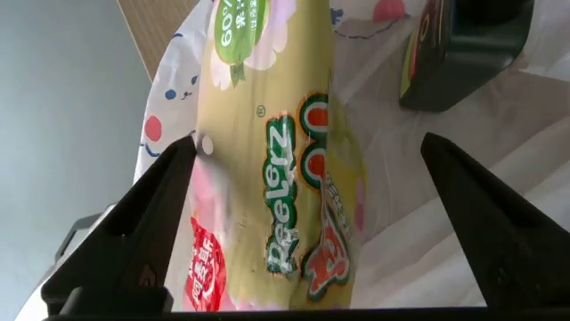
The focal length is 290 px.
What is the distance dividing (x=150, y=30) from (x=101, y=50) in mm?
998

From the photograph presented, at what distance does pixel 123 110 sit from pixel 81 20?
0.365m

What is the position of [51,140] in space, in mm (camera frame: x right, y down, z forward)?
(-939, -76, 1158)

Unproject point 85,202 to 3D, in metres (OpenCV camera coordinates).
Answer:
(-0.777, 0.170, 1.126)

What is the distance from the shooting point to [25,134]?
1.184 m

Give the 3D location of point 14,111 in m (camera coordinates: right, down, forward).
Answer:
(-1.122, -0.201, 1.196)

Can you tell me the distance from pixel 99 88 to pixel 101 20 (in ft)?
0.796

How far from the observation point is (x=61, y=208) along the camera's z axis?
1145 mm

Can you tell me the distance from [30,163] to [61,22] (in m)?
0.575

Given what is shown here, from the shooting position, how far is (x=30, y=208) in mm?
1171

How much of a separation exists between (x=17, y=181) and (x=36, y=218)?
0.181 metres

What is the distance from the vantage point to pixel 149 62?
248mm

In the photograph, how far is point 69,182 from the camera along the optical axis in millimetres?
1143

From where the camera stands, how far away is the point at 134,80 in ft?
3.340

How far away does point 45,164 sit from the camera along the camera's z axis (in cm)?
116.4

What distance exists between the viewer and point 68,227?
3.737ft

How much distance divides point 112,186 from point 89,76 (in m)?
0.417

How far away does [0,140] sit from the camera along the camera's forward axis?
120.8cm
